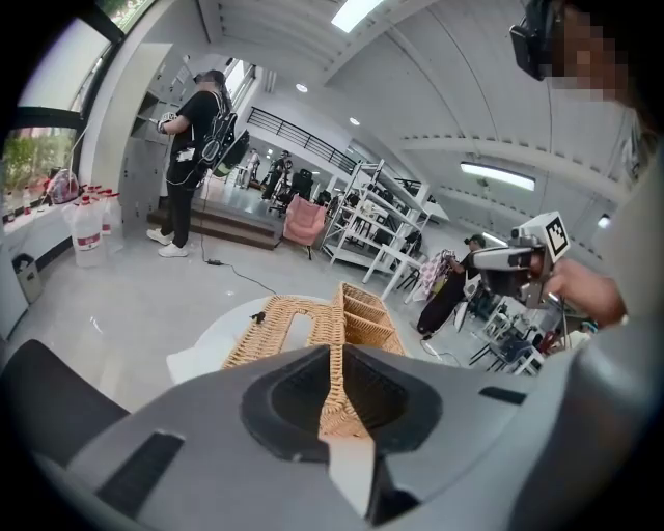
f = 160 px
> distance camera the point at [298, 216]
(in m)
2.57 meters.
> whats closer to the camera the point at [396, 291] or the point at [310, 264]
The point at [310, 264].
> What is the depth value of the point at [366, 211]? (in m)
2.79 meters.
